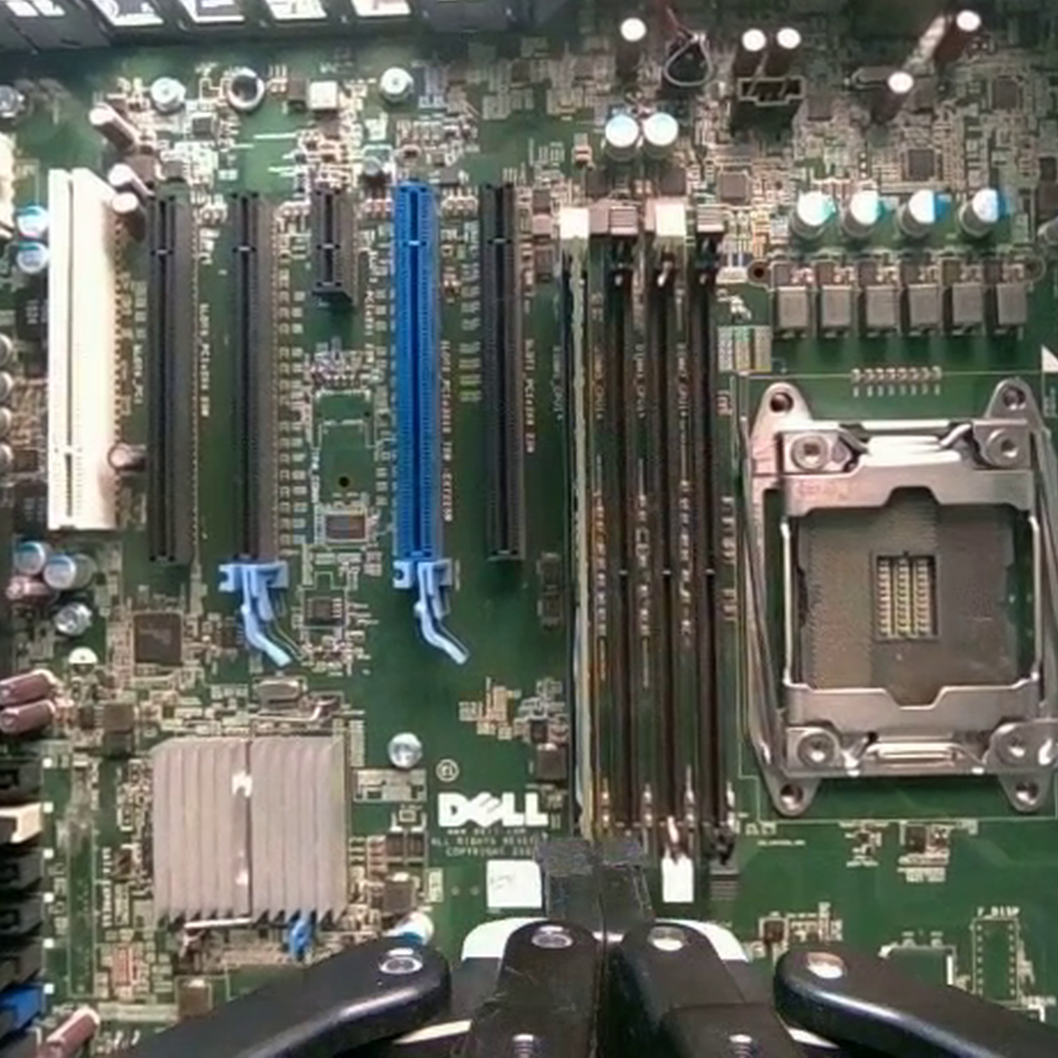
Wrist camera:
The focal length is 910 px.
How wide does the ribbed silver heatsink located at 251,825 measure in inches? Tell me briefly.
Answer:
Just about 1.8 inches.
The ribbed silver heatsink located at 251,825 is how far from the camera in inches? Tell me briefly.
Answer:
Somewhere near 8.4 inches.
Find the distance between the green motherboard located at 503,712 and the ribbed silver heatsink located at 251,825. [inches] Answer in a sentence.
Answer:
I get 2.6 inches.
